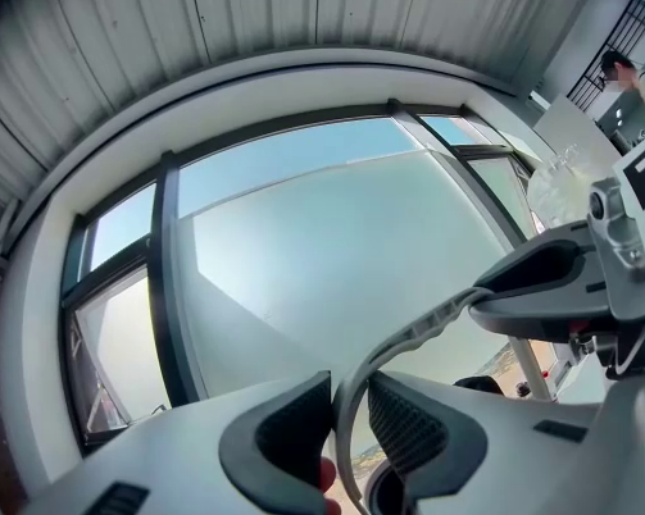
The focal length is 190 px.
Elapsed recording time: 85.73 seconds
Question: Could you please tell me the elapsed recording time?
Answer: The elapsed recording time is 85.73 seconds.

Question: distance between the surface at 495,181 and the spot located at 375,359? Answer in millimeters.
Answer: 1699 mm

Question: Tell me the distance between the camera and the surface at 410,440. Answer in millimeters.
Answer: 59 mm

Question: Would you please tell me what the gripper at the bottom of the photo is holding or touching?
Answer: Its jaws are around a curved, pale grey strip.

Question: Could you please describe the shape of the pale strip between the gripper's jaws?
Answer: It is a long, thin strip that bends in a curve.

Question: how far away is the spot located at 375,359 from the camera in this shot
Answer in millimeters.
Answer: 97 mm

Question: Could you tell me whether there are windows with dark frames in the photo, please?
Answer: Yes, there are.

